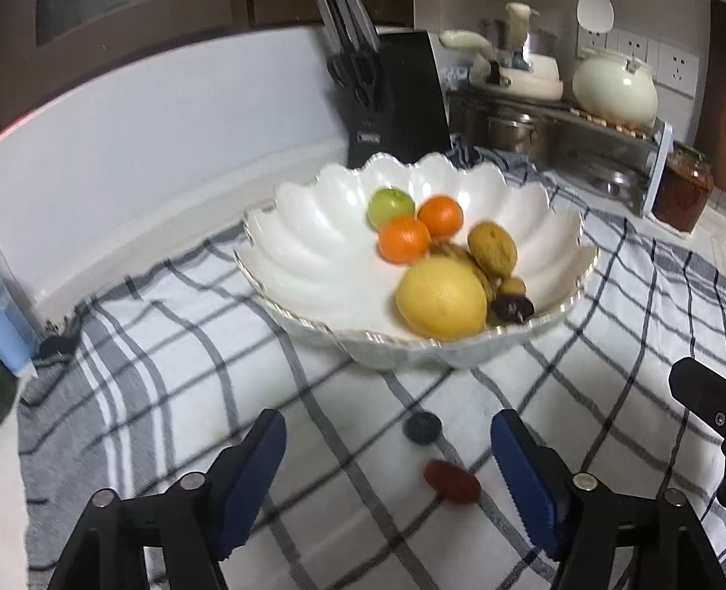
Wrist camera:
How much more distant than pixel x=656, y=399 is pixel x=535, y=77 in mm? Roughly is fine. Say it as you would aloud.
two hundred fifty-two millimetres
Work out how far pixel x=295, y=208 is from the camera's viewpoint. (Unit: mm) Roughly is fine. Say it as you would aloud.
three hundred twenty-four millimetres
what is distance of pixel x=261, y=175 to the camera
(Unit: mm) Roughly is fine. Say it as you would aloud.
four hundred forty-two millimetres
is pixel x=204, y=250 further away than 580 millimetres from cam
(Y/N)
N
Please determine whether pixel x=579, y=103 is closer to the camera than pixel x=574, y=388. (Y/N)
N
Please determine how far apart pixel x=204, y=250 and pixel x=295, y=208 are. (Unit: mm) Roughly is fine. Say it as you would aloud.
one hundred thirty millimetres
